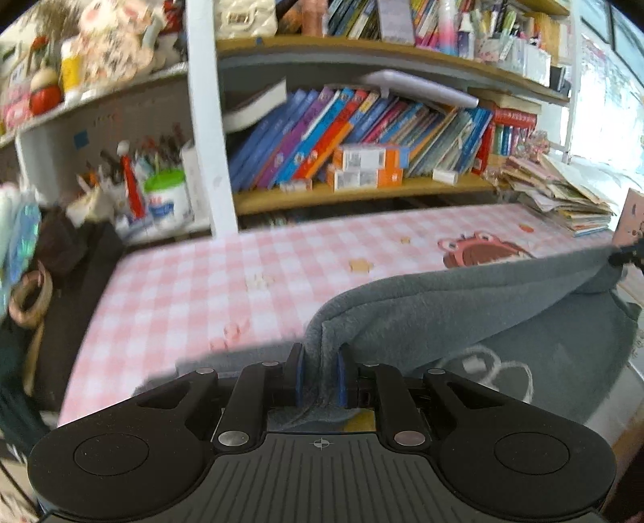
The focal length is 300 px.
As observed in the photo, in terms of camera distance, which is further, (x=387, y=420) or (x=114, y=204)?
(x=114, y=204)

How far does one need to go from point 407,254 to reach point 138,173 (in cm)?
55.6

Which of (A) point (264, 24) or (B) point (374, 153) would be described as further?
(B) point (374, 153)

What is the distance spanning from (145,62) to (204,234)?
35.3 cm

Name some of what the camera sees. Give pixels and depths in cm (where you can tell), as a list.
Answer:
- bookshelf [362,189]: 55.6 cm
- grey sweatshirt [463,305]
- pink checked table [201,281]: 39.2 cm
- dark bag [60,249]
- pen pot [165,197]: 48.0 cm

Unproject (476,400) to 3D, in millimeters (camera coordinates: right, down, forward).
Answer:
(45, 36, 74)

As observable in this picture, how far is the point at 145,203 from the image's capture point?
1.586 feet

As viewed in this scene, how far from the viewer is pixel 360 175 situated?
539 millimetres

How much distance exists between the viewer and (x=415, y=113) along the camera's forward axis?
1.806ft

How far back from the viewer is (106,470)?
0.040 metres

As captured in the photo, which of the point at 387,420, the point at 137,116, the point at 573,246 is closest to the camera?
the point at 387,420

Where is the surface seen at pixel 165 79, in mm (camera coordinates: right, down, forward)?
(-300, -378, 422)

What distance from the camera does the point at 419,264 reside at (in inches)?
16.42

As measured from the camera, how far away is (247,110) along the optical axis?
42.9 cm

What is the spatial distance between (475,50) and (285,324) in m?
0.657

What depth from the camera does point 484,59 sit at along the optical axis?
1.484ft

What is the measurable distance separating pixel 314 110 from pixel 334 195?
0.172 meters

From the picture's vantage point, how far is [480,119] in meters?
0.599
